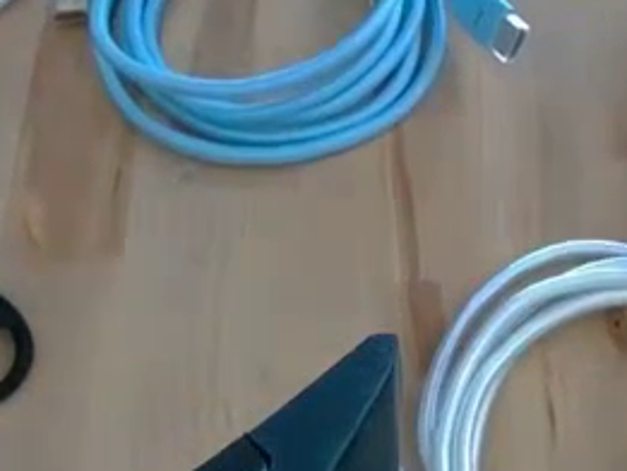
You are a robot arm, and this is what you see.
In this image, the depth of the point at column 207, row 18 is roughly 33.9 cm.
The point at column 419, row 229 appears at a camera distance of 28.4 cm.
The distance from the point at column 207, row 18 to the point at column 419, row 229 is 13.2 cm.
The distance from the camera to the point at column 472, row 121 is 30.4 cm.
In this image, the depth of the point at column 106, row 260 is roughly 29.1 cm.
From the lens, the point at column 484, row 66 is about 31.7 cm away.
The range from the camera to the point at column 438, row 54 is 31.4 cm.
The Euclidean distance from the point at column 484, row 66 to the point at column 106, row 260 measures 16.3 cm.
